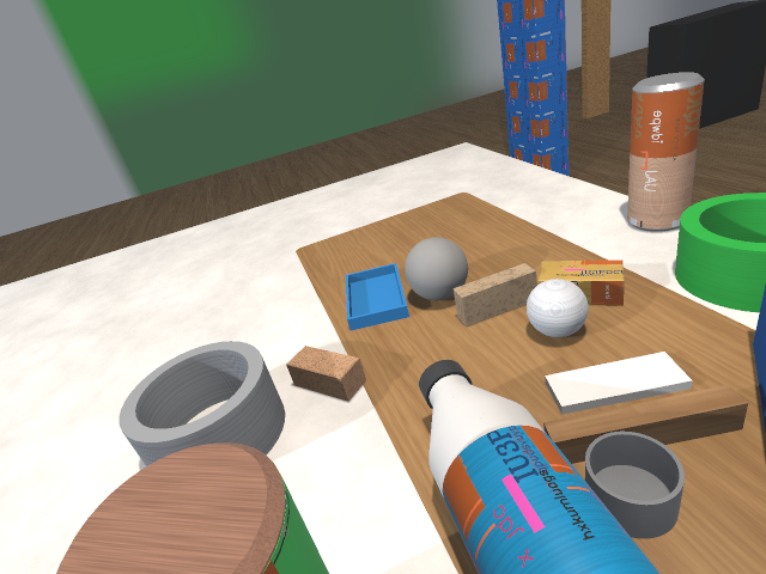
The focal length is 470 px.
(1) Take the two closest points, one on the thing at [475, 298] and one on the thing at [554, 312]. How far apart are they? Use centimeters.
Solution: 2.2 centimetres
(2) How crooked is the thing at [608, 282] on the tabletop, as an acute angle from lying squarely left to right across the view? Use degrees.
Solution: 21°
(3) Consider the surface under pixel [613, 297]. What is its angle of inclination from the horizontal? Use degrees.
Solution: 90°
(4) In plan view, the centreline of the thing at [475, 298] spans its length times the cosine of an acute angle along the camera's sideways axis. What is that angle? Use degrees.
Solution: 17°
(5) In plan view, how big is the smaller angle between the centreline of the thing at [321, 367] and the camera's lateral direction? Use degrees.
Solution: 32°
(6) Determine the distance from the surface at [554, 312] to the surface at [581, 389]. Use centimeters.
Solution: 5.7 centimetres
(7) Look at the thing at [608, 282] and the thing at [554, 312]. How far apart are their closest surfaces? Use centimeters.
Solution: 1.5 centimetres
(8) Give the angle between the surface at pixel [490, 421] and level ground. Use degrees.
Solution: 2°
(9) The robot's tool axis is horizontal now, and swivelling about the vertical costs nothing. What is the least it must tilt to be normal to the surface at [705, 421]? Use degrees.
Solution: 0°
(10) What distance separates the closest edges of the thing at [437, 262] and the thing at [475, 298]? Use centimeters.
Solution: 1.4 centimetres
